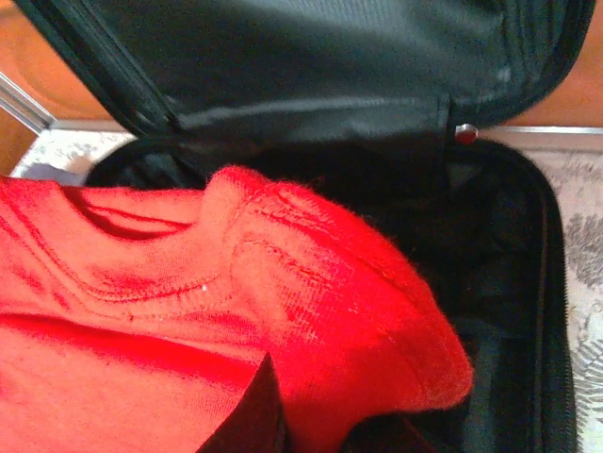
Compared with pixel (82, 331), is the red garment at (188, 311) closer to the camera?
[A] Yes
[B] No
[A] Yes
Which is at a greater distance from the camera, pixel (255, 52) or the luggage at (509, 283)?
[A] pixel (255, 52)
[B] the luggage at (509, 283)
[A] pixel (255, 52)
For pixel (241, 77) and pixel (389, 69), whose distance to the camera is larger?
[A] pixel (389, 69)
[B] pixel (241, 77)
[B] pixel (241, 77)
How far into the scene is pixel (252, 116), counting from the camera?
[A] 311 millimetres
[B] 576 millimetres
[A] 311 millimetres
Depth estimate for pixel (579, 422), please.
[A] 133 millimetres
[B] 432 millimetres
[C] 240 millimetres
[C] 240 millimetres
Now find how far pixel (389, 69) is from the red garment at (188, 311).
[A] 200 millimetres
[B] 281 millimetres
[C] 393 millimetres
[A] 200 millimetres
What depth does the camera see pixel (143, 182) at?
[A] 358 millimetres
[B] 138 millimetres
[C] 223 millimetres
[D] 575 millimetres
[A] 358 millimetres
